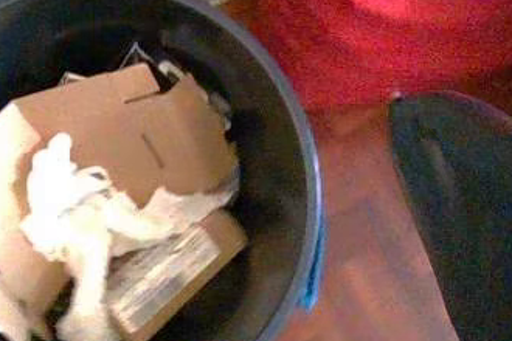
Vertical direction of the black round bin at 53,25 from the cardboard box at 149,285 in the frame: up
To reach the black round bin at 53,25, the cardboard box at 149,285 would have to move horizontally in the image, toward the left.
